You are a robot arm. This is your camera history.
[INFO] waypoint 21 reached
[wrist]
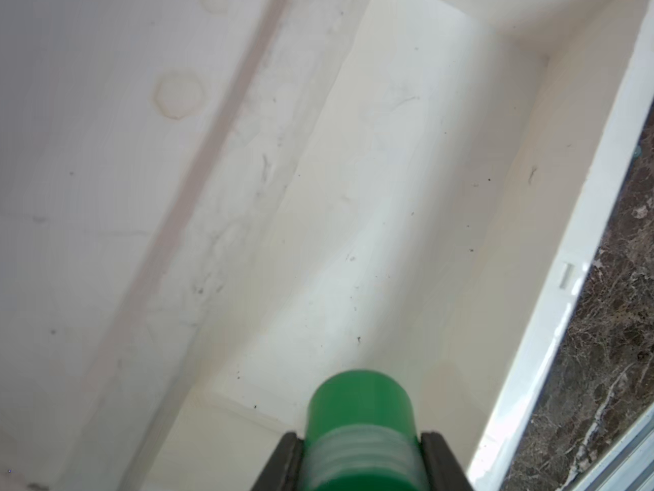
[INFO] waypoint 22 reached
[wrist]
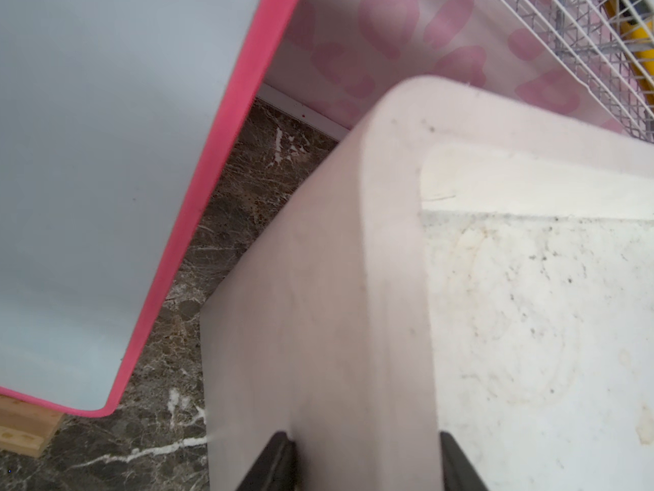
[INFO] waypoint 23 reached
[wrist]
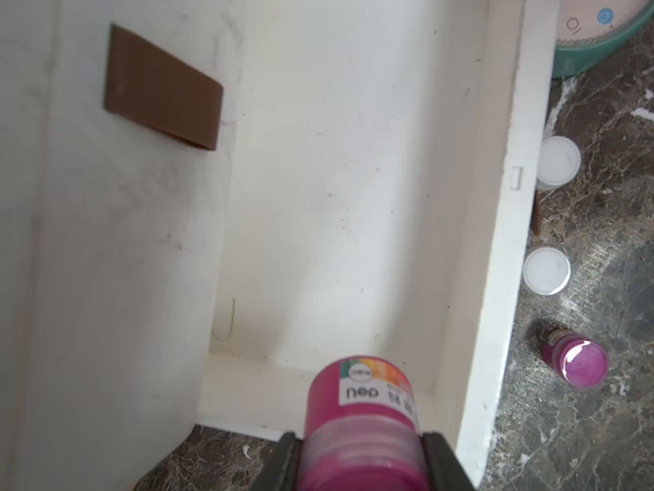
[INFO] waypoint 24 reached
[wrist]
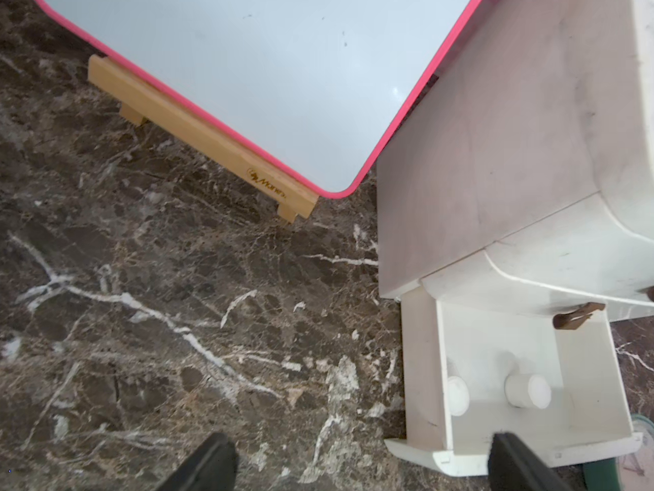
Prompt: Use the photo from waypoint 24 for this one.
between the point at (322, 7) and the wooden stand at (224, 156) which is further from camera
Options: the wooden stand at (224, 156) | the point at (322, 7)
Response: the wooden stand at (224, 156)

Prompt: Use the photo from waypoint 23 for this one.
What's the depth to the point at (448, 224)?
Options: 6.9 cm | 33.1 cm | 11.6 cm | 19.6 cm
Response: 19.6 cm

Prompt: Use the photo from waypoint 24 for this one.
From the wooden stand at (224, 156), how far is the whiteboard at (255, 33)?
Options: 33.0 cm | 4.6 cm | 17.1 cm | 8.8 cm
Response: 8.8 cm

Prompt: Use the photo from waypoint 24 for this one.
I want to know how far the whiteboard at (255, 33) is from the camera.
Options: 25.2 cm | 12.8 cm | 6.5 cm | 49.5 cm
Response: 25.2 cm

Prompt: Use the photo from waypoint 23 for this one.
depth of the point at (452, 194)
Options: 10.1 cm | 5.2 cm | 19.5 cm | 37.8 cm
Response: 19.5 cm

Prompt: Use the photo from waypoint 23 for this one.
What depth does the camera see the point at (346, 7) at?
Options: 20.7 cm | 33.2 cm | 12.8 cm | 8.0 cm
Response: 20.7 cm

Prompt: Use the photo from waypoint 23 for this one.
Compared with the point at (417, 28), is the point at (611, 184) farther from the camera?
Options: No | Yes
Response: Yes

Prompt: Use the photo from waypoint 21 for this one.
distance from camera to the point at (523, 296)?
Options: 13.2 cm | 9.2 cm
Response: 13.2 cm

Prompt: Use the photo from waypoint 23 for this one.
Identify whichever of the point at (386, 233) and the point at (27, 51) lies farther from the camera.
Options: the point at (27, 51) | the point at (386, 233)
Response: the point at (386, 233)

